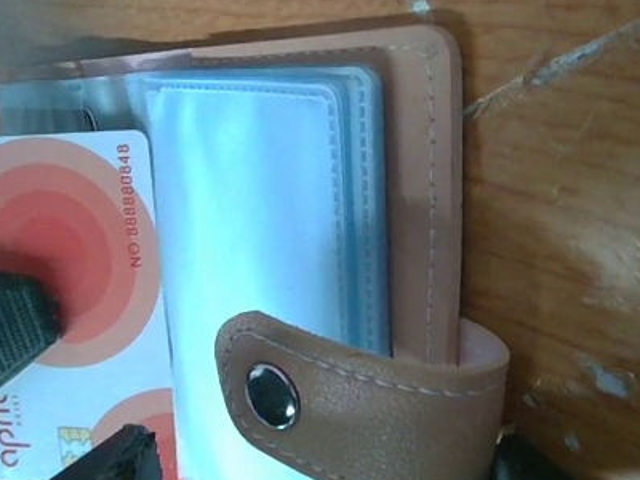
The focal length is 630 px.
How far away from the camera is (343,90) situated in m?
0.088

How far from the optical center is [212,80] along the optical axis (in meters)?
0.109

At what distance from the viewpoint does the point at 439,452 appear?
0.078 m

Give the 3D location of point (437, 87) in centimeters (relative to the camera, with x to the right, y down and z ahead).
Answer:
(1.6, -2.1, 8.4)

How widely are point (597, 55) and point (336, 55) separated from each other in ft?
0.128

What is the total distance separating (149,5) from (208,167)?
43 millimetres

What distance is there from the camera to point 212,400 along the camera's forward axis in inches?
5.14

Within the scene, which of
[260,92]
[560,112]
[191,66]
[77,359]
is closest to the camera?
[560,112]

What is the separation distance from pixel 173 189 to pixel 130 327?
37 millimetres

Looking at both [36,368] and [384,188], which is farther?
[36,368]

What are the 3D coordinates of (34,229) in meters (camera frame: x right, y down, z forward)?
(-0.064, -0.002, 0.140)

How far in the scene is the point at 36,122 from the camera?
0.533ft

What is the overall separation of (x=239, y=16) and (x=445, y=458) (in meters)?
0.081

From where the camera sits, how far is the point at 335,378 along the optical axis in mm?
81

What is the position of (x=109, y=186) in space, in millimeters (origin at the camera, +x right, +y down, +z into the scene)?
(-45, -11, 133)

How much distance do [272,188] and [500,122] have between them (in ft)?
0.125

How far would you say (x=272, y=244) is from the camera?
0.345ft

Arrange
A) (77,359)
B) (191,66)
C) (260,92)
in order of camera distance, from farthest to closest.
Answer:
(77,359)
(191,66)
(260,92)

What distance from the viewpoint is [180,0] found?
0.123 metres

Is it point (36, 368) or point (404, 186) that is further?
point (36, 368)

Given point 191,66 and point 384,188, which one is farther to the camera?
point 191,66

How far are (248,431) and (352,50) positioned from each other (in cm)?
5.8

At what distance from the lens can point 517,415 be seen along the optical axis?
0.091 metres
